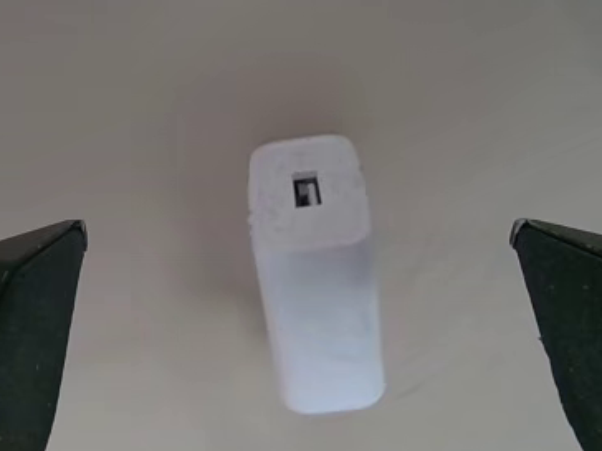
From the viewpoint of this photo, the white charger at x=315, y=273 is 0.11 metres away.
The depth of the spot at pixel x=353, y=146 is 0.12 metres.
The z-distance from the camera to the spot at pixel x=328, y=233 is 0.11 metres.
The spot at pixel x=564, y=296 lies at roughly 0.09 metres from the camera.
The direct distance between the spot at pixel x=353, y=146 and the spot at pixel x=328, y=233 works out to 0.02 metres.
